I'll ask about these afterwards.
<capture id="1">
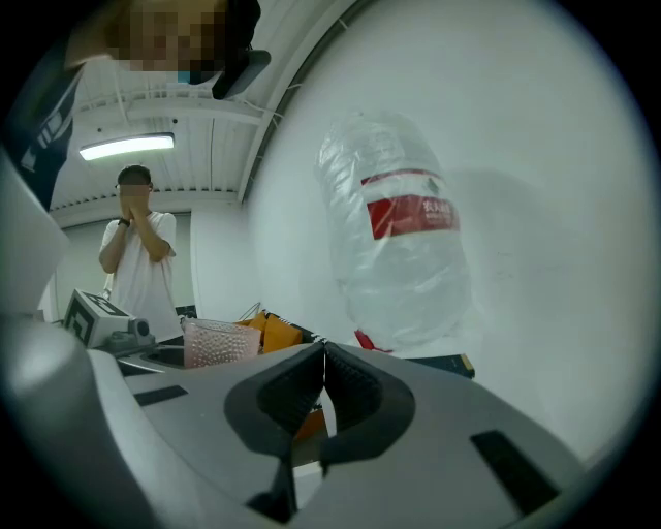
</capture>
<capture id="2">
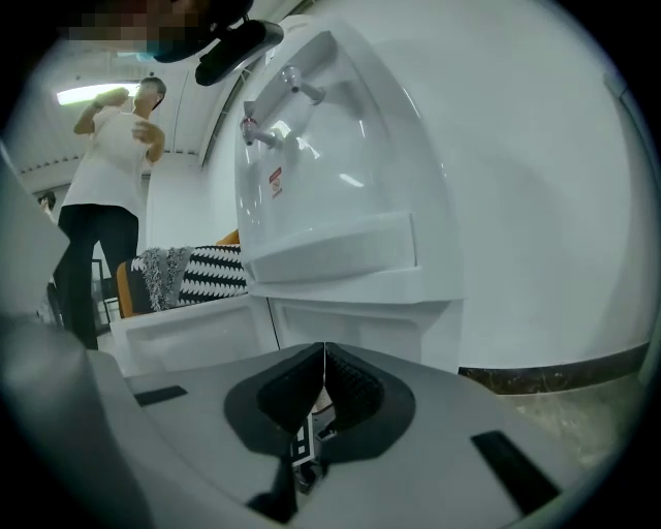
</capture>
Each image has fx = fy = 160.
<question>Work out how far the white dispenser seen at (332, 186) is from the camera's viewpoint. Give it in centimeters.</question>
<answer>15.2 centimeters.</answer>
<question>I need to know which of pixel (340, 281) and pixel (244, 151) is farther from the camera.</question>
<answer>Pixel (244, 151).</answer>
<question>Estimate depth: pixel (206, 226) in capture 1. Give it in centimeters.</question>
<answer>232.0 centimeters.</answer>
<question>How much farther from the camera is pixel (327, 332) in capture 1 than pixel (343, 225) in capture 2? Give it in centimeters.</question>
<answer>77.0 centimeters.</answer>
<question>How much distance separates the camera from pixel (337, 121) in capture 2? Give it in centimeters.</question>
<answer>13.5 centimeters.</answer>
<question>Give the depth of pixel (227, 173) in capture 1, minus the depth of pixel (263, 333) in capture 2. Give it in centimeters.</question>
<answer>184.4 centimeters.</answer>
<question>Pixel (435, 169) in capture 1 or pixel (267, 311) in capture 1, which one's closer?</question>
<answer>Pixel (435, 169) in capture 1.</answer>
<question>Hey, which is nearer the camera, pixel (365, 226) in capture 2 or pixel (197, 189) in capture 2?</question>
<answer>Pixel (365, 226) in capture 2.</answer>
